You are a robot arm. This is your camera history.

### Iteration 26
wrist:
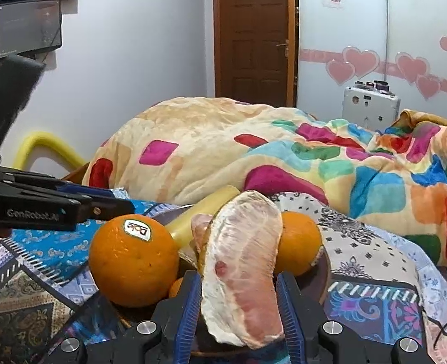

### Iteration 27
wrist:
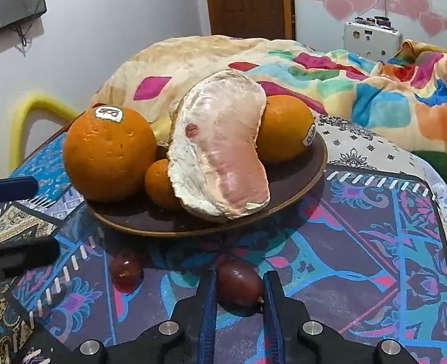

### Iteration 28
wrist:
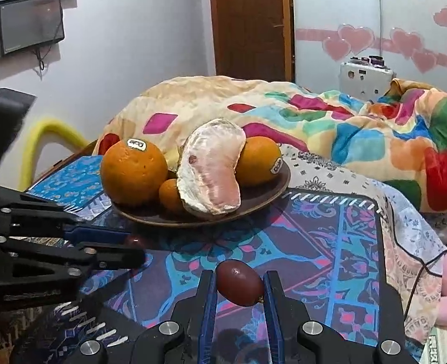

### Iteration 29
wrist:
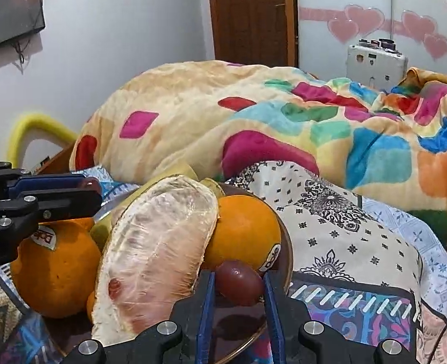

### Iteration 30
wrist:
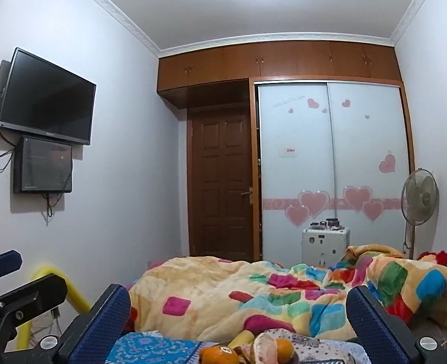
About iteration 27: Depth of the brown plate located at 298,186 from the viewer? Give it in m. Approximately 0.151 m.
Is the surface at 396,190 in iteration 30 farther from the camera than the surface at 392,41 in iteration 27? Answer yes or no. Yes.
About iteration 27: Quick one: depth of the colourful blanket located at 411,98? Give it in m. Approximately 0.410 m.
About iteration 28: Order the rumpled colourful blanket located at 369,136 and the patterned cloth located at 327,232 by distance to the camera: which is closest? The patterned cloth.
